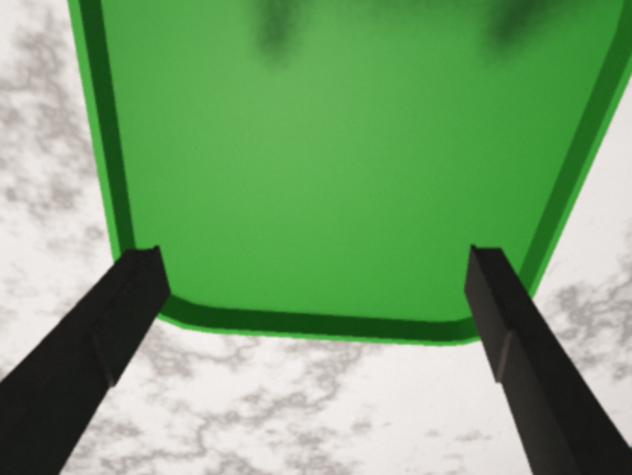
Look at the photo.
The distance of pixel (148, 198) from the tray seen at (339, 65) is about 12.7 cm.
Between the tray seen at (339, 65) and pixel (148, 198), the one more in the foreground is the tray seen at (339, 65).
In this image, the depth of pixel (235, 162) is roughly 22.6 cm.
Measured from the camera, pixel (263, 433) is 37.0 cm away.
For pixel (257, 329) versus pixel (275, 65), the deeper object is pixel (257, 329).
